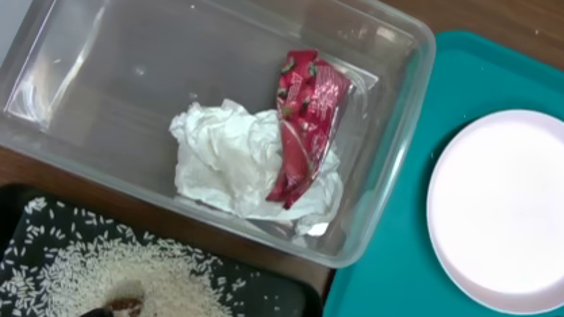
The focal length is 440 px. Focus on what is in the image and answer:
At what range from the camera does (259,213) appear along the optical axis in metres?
0.348

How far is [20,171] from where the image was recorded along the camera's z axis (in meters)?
0.390

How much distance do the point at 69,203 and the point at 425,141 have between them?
12.38 inches

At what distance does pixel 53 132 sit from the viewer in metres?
0.392

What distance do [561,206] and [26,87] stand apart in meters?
0.489

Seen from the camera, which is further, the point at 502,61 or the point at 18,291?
the point at 502,61

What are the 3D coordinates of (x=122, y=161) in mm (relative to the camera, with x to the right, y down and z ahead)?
(-134, 4, 391)

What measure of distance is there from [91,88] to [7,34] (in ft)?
0.223

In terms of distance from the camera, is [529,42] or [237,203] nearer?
[237,203]

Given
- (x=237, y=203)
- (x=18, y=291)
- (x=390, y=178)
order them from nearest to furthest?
(x=390, y=178), (x=237, y=203), (x=18, y=291)

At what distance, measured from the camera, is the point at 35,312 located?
37.4 centimetres

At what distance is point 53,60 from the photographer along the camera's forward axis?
0.394 m

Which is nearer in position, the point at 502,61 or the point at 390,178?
the point at 390,178

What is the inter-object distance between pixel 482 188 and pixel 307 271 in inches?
7.08

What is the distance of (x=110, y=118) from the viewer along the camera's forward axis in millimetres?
396

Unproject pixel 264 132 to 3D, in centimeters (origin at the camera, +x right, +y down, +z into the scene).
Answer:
(-1.3, -2.1, 35.6)

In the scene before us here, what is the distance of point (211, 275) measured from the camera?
381 mm

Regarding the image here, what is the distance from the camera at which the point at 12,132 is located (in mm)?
385

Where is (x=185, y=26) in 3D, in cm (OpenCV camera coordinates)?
(-8.3, -11.6, 40.5)

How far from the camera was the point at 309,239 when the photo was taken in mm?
372

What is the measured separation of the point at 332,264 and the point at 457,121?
206mm

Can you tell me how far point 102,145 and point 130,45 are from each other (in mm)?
90

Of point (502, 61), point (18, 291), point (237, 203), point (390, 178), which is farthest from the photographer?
point (502, 61)
